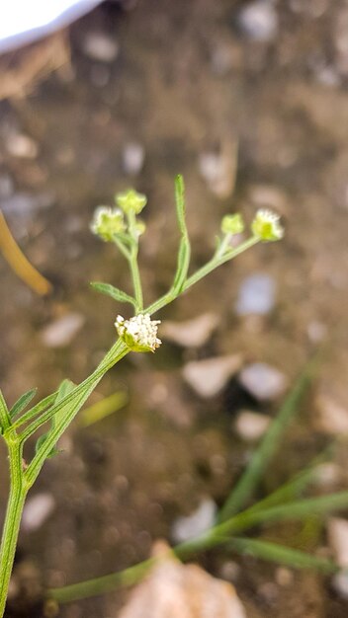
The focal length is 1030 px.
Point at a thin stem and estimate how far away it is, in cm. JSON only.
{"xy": [70, 411], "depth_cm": 11.1}
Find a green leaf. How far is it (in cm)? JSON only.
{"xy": [266, 447], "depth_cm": 16.7}
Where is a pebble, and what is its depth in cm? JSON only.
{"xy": [211, 374], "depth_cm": 17.7}
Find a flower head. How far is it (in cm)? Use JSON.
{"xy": [138, 332], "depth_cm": 10.4}
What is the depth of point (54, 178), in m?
0.20
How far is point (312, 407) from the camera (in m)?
0.17
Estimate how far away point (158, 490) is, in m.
0.16
